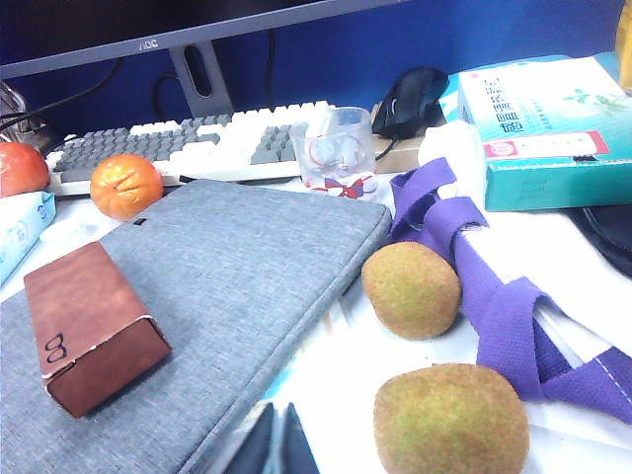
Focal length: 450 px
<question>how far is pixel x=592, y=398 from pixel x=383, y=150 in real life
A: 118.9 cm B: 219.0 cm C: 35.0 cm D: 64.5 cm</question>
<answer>C</answer>
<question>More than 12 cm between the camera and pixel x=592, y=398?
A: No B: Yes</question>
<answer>B</answer>
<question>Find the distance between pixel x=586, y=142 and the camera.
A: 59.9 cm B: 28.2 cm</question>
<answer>B</answer>
